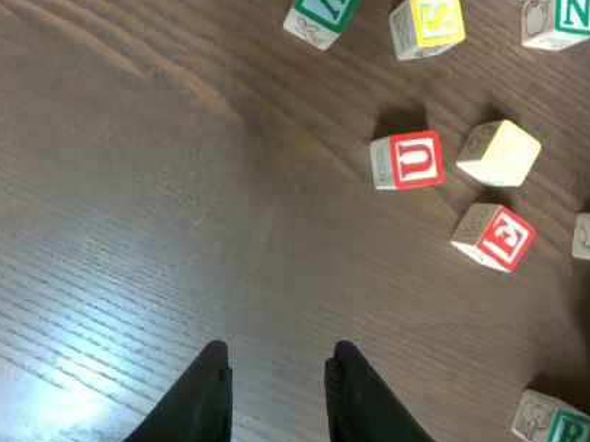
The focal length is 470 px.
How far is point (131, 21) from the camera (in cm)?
26.9
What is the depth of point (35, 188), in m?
0.262
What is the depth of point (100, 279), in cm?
26.9
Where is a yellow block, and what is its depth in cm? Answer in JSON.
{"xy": [435, 5], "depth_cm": 26.6}
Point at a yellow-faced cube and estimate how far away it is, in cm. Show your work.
Pixel: (502, 149)
Edges: (470, 135), (527, 173)
Span in the image = sqrt((527 - 470)^2 + (173 - 135)^2) = 69 px
Real span ≈ 4.0 cm
Distance = focal length * real span / span in the image = 470 * 4.0 / 69 = 27.2 cm
